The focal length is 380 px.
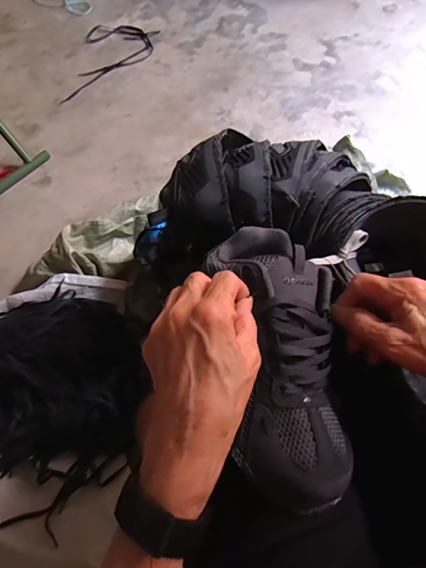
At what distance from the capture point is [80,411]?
65.4cm

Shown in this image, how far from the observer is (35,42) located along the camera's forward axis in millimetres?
1145

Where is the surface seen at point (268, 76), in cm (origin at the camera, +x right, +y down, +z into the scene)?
(16.1, -60.0, 109.6)

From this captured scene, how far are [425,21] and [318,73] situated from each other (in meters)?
0.404

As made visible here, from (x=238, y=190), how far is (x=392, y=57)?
3.340ft

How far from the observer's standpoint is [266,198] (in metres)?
0.458

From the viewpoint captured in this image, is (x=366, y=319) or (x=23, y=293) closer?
(x=366, y=319)

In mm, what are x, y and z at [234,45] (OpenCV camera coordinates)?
(66, -727, 1153)

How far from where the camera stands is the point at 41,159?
0.963 metres

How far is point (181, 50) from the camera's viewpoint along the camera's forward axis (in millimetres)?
1146

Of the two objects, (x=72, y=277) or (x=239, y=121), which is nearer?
(x=72, y=277)

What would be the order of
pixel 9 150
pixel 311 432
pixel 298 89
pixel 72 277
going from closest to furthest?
1. pixel 311 432
2. pixel 72 277
3. pixel 9 150
4. pixel 298 89

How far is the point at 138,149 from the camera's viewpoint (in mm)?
983

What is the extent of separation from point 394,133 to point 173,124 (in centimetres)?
59.4

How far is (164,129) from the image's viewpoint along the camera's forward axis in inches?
39.96

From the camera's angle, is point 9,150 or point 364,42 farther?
point 364,42

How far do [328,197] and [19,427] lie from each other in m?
0.626

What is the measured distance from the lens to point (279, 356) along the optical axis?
11.70 inches

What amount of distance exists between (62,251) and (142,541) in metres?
0.633

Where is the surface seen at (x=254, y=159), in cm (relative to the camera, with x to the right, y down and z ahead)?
(5.2, -15.6, 47.2)

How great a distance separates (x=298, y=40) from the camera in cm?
117.5

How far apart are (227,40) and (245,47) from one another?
0.217ft

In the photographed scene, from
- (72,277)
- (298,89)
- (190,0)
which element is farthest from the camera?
(190,0)
